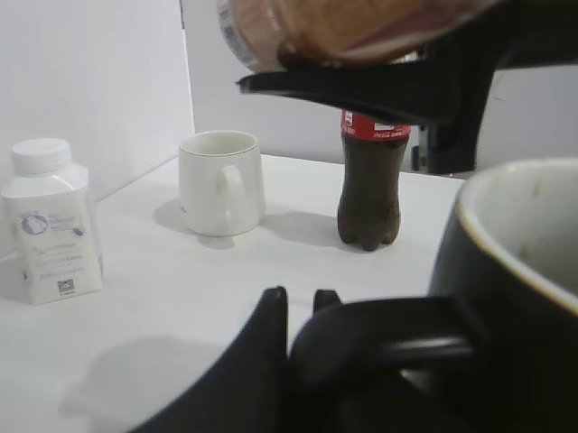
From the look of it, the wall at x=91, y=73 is 49.4 centimeters from the camera.
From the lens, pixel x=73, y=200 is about 33.5 centimeters away.
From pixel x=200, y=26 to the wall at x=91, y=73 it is 20.9 centimeters.
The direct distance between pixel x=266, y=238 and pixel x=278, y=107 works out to 27.3 centimeters.
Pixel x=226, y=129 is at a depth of 69.8 centimeters.
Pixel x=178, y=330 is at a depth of 32.9 centimeters.
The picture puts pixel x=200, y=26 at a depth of 64.7 centimeters.
